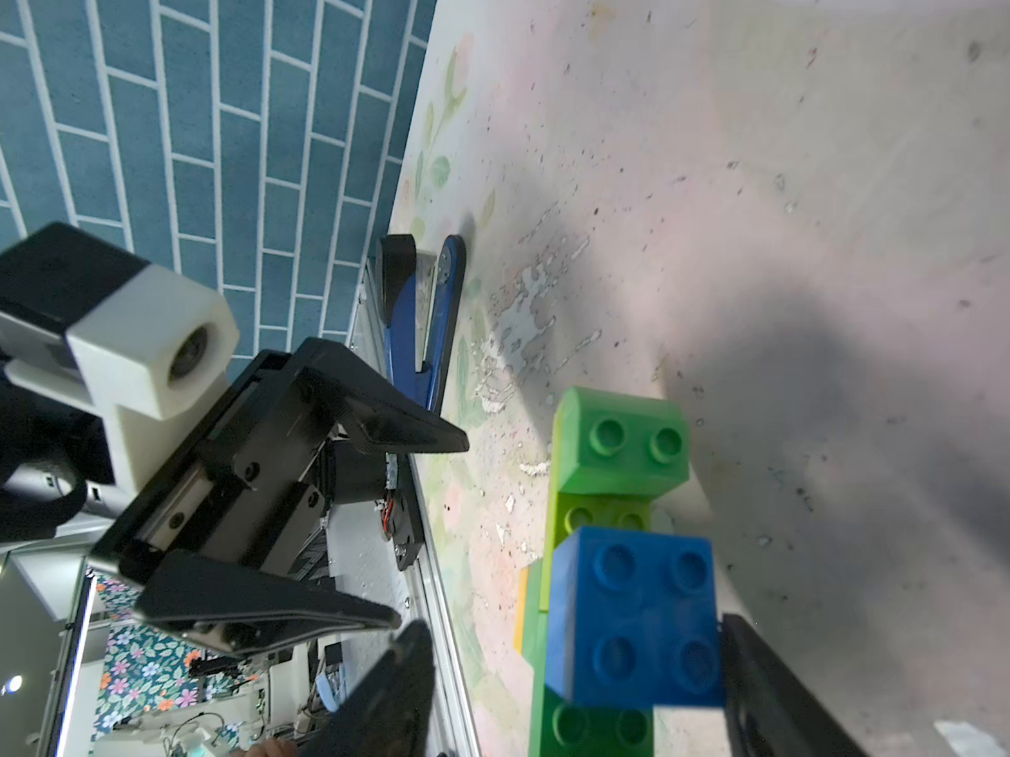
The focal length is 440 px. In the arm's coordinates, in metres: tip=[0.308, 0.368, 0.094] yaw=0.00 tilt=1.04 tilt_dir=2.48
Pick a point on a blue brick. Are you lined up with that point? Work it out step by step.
Blue brick: at (636, 609)
Where the gripper would land if it went straight down: (769, 567)
Gap right in the picture: about 0.017 m (as if seen from straight overhead; perspective puts the point's pixel left of the landing spot)
Gap up in the picture: about 0.009 m (as if seen from straight overhead; perspective puts the point's pixel below the landing spot)
Picture right, in the arm's axes = (cos(yaw), sin(yaw)) = (cos(0.00), sin(0.00)) = (1.000, 0.000)
Picture up, in the arm's axes = (-sin(yaw), cos(yaw)) = (0.000, 1.000)
Move = gap right * picture right + gap up * picture up = 0.017 * (1.000, 0.000) + 0.009 * (0.000, 1.000) = (0.017, 0.009) m
New position = tip + move = (0.308, 0.368) + (0.017, 0.009) = (0.325, 0.377) m
Length of the move = sqrt(0.017^2 + 0.009^2) = 0.019 m
Lined up (within 0.02 m)? 0.019 < 0.02, so yes
